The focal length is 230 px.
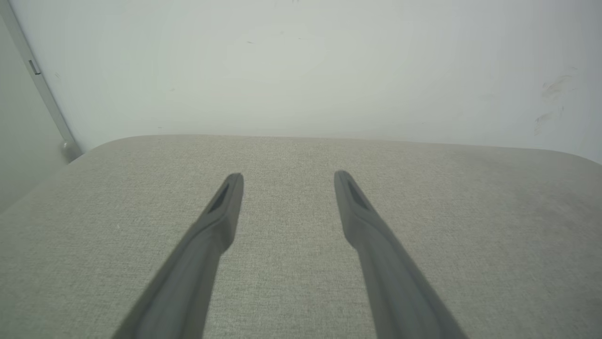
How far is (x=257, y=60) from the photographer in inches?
22.52

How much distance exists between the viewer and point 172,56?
1.854ft

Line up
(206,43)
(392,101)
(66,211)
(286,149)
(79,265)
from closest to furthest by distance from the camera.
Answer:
(79,265)
(66,211)
(286,149)
(206,43)
(392,101)

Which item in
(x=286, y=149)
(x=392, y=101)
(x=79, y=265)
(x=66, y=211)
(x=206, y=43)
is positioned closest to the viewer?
(x=79, y=265)

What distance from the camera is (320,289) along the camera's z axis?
20.7cm

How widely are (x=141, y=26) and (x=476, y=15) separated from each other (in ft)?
2.579

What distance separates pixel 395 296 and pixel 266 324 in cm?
16.7

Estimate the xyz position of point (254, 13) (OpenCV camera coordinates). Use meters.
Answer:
(-0.102, -0.333, 0.518)

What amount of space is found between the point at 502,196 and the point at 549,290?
14.6 centimetres

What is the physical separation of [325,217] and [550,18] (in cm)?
75.8

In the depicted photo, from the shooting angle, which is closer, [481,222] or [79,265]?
[79,265]

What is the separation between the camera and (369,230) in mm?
74

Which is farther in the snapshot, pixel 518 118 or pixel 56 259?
pixel 518 118

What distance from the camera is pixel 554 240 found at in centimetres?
26.1

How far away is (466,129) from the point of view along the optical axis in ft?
2.225

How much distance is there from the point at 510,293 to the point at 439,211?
0.107 metres

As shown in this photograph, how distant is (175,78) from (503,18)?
32.39 inches

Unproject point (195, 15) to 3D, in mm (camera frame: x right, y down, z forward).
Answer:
(-236, -332, 519)

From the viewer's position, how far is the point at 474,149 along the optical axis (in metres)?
0.466

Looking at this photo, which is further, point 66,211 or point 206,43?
point 206,43

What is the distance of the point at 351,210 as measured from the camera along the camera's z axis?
0.268 ft

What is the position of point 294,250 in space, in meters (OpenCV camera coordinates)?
(-0.006, 0.093, 0.239)

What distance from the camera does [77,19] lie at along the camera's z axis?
51.5 cm
